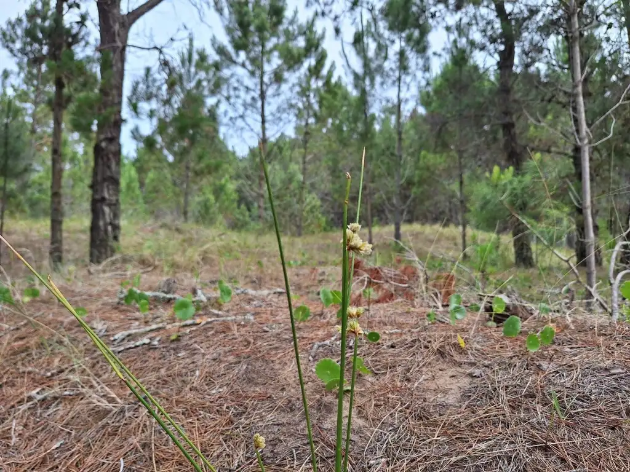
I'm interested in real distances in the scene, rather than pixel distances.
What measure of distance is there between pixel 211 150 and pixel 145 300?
651cm

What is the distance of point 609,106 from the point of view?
346cm

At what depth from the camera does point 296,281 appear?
3.16m

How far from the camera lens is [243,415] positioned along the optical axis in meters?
1.08

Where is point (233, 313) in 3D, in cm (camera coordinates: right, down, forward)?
(-43, 41, 191)

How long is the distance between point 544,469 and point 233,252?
440cm

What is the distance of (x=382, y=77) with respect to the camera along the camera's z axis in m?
7.07

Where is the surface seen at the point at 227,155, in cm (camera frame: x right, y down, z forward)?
(-216, -198, 888)

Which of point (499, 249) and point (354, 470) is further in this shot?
point (499, 249)

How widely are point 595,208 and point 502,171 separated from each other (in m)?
3.71

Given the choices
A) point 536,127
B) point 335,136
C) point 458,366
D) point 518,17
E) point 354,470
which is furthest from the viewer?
point 335,136

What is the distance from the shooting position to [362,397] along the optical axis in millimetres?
1082

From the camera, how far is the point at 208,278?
123 inches

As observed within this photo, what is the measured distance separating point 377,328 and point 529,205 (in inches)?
114

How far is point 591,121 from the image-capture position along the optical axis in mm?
3633

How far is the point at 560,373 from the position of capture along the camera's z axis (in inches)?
42.5

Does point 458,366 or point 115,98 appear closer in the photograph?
point 458,366

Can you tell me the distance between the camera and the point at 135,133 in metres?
7.26

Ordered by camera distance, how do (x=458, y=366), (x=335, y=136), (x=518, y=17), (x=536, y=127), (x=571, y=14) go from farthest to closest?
(x=335, y=136) > (x=536, y=127) > (x=518, y=17) > (x=571, y=14) > (x=458, y=366)

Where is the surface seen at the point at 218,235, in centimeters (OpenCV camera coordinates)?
(-166, -2, 621)

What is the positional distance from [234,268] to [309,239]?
16.7ft

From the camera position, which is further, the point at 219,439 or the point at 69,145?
the point at 69,145

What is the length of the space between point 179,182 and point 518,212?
30.5ft
